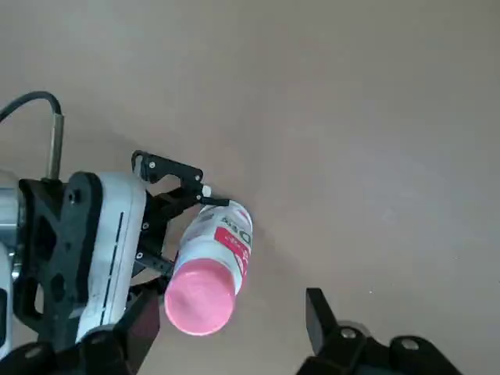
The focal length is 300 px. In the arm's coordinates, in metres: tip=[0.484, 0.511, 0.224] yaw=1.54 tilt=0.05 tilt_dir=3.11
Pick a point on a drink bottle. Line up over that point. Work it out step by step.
Drink bottle: at (223, 241)
Where the gripper would land: (236, 280)
Offset right in the image ~ -0.010 m
Offset up in the image ~ 0.016 m
Image right, in the arm's axes = (cos(yaw), sin(yaw)) = (cos(1.54), sin(1.54)) = (0.031, 1.000)
Image up, in the arm's axes = (-sin(yaw), cos(yaw)) = (-1.000, 0.031)
Move = offset right * image right + offset up * image up = -0.010 * (0.031, 1.000) + 0.016 * (-1.000, 0.031) = (-0.016, -0.010) m
New position = tip + move = (0.484, 0.511) + (-0.016, -0.010) = (0.468, 0.501) m
Distance to move = sqrt((-0.016)**2 + (-0.010)**2) = 0.019 m
Already lined up (within 0.02 m)? 0.019 < 0.02, so yes
